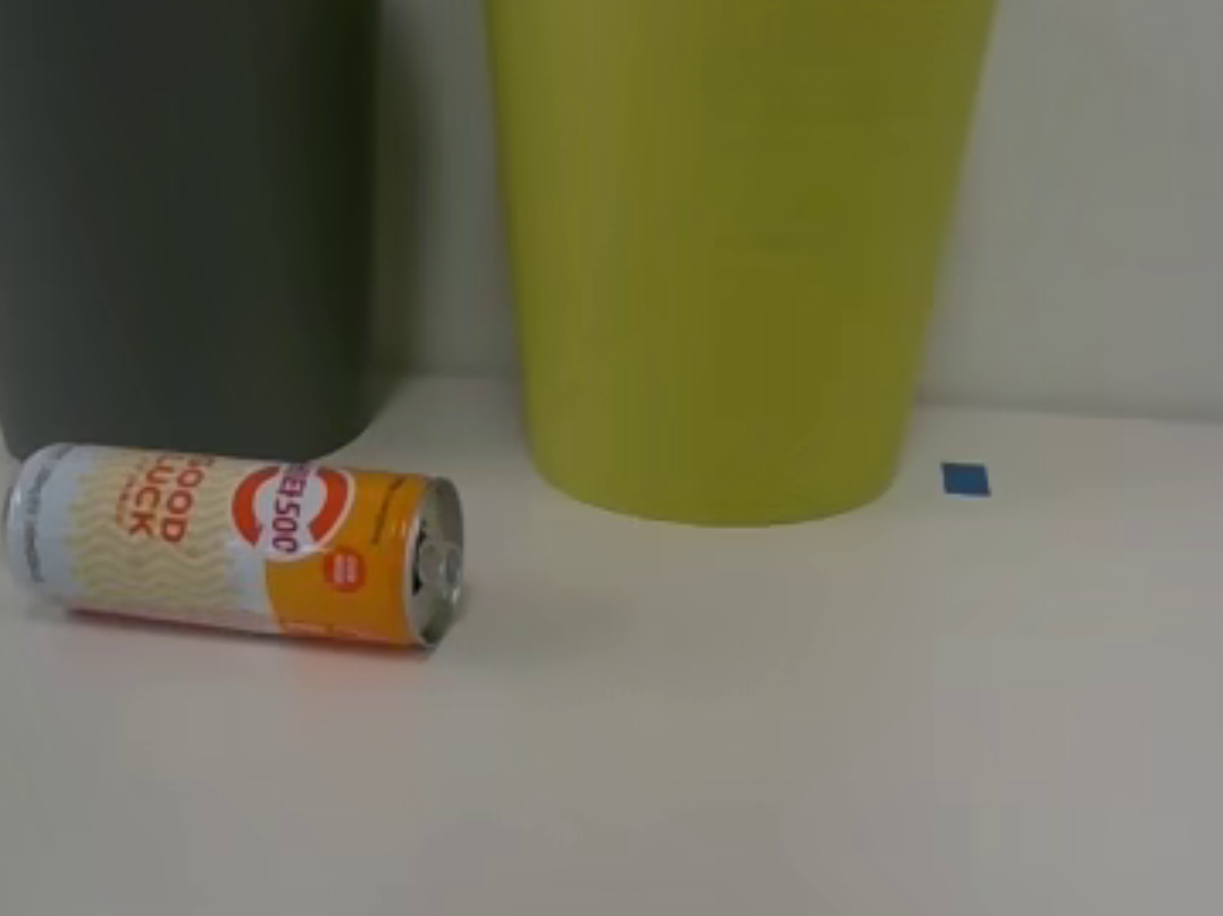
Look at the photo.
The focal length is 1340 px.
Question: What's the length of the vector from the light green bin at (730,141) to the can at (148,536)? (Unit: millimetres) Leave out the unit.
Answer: 227

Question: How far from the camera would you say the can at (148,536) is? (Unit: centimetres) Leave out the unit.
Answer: 39.7

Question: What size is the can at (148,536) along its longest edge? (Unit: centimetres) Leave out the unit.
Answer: 14.0

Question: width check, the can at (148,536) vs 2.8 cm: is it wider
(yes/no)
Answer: Yes

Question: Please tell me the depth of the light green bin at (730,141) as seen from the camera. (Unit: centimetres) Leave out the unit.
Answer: 44.5

